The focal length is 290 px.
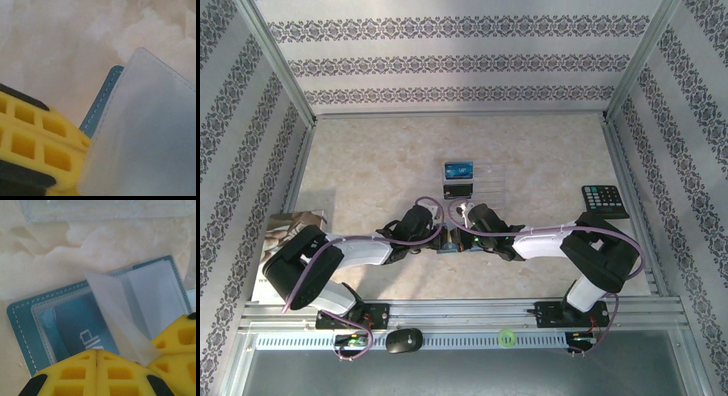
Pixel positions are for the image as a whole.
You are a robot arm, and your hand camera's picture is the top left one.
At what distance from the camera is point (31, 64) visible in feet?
0.599

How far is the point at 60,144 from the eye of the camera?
9.9 cm

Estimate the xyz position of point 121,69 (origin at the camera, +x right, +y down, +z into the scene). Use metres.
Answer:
(0.012, -0.015, 0.147)

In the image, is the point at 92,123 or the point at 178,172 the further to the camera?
the point at 92,123

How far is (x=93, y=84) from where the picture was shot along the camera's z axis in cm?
15.4

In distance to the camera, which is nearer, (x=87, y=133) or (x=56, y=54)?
(x=87, y=133)

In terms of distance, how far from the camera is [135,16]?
0.153m

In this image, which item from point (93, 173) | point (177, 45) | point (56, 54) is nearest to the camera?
point (93, 173)

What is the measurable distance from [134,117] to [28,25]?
0.418 ft

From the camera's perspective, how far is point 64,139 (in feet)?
0.340

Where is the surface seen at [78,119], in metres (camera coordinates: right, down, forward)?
(-0.011, 0.011, 0.152)

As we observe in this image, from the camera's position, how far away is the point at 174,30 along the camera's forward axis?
0.139 m

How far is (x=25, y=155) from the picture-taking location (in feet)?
0.299

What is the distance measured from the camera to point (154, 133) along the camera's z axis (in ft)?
0.323

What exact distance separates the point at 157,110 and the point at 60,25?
0.104m

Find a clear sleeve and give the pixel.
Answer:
(160, 150)

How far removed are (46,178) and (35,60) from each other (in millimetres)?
115

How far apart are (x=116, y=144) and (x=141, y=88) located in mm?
21
